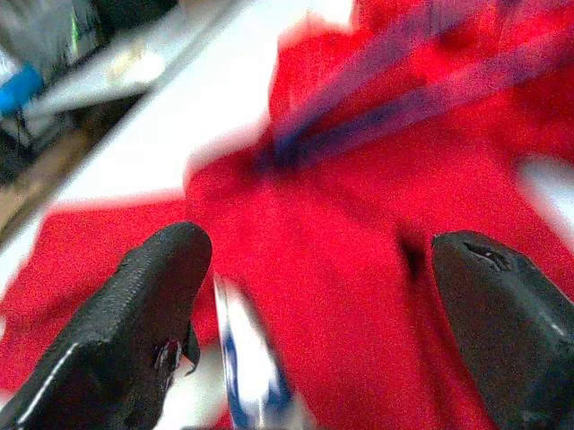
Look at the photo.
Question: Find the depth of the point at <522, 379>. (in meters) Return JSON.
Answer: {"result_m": 0.063}

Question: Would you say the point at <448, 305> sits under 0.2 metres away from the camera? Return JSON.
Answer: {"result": true}

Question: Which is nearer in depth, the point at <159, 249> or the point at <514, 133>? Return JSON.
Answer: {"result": "point at <159, 249>"}

